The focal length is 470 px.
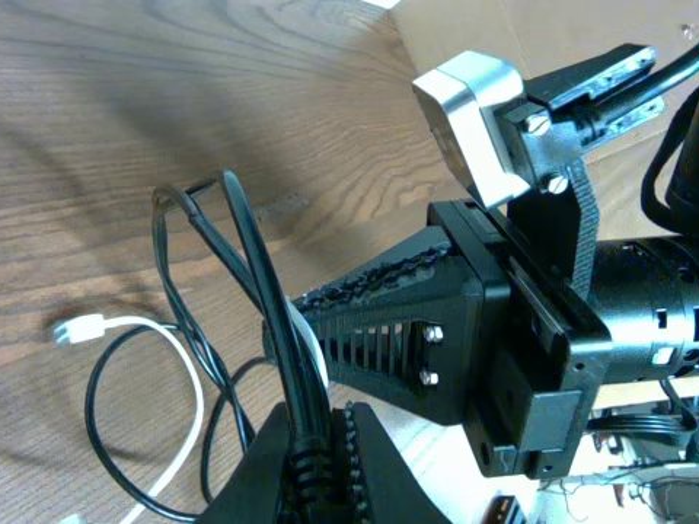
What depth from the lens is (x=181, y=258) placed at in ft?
1.194

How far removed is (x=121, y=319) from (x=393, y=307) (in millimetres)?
227

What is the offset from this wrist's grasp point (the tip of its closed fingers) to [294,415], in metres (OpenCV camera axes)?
(-0.004, -0.007, -0.012)

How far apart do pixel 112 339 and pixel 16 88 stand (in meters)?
0.184

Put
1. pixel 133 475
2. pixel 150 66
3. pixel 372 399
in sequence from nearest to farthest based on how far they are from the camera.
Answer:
pixel 133 475, pixel 150 66, pixel 372 399

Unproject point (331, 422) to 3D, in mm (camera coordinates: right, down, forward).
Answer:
(-3, 29, 86)

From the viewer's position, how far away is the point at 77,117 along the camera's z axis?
0.336 meters

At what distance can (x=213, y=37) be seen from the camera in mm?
479

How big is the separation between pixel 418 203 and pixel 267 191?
29.9 cm

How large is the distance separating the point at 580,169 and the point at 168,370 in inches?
11.33

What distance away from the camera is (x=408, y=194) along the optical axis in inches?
27.00

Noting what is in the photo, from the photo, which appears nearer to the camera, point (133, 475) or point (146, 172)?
point (133, 475)

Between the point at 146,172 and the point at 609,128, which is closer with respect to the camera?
the point at 609,128

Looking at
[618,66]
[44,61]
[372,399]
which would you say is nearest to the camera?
[618,66]

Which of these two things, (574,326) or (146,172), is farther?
(146,172)

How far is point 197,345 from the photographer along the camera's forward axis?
0.347m

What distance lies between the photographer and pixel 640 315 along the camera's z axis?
0.550 feet

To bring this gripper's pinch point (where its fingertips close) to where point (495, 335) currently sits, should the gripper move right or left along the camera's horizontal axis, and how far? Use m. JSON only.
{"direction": "right", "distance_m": 0.055}

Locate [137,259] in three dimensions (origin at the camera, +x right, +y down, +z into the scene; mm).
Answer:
(-154, -2, 335)

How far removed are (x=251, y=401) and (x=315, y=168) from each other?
10.84 inches

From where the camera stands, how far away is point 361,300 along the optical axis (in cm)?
16.8

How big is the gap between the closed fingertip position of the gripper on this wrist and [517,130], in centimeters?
9.4

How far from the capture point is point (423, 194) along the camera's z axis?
2.371 feet

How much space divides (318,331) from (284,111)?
412mm

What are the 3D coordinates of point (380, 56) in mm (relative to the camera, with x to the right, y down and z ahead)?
(50, -336, 774)

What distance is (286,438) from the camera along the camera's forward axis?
0.253 ft

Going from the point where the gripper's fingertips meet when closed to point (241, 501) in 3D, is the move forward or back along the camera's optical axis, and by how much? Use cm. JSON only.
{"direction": "back", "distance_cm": 3.6}
